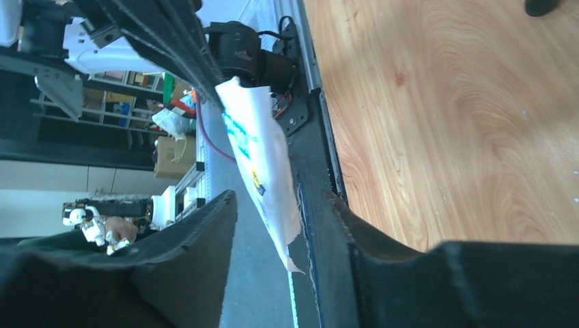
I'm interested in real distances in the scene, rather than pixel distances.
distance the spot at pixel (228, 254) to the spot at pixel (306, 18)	47.0 cm
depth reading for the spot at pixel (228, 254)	12.9 cm
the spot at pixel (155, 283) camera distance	6.1 cm
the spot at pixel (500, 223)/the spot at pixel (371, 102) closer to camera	the spot at pixel (500, 223)
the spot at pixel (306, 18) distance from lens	49.7 cm
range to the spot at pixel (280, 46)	53.0 cm
